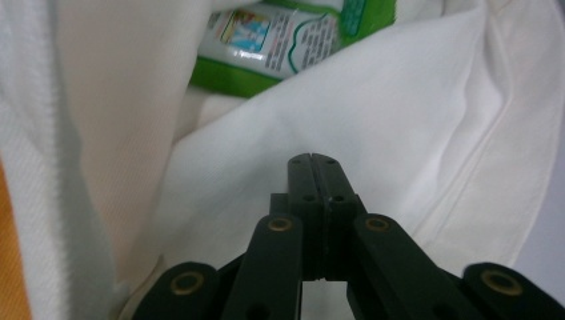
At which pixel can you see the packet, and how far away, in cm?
[280,40], 14.4 cm

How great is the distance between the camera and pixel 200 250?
0.335 feet

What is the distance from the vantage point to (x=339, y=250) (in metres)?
0.078

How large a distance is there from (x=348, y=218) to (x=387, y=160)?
2.72 inches

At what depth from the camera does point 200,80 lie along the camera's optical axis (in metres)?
0.144

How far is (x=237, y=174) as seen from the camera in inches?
4.17

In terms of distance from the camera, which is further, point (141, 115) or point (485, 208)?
point (485, 208)

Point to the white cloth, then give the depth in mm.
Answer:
[373, 108], 127 mm

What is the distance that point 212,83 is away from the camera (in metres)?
0.145

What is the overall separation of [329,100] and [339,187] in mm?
47

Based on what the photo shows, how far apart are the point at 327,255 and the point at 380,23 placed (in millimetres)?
142

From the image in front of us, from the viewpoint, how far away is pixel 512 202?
0.559ft

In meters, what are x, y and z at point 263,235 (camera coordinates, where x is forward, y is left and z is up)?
(0.067, 0.005, -0.017)

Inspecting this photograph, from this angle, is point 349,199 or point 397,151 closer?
point 349,199

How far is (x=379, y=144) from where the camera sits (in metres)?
0.132

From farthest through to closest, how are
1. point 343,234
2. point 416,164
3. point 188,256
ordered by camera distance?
1. point 416,164
2. point 188,256
3. point 343,234

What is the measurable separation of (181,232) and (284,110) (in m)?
0.059

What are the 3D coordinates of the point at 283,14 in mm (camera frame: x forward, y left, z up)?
(151, 0, 77)

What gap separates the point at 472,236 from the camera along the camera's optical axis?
0.159m
